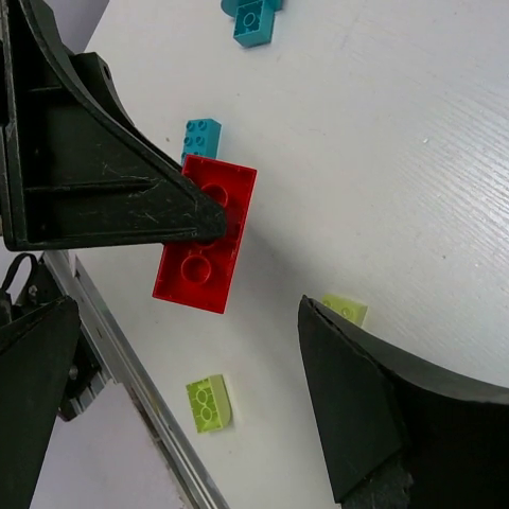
Vertical direction in the photo, the red lego at (195, 276) to the small lime-green studded plastic brick at (209, 400): down.
Camera depth of the small lime-green studded plastic brick at (209, 400) relative to the red lego at (195, 276): farther.
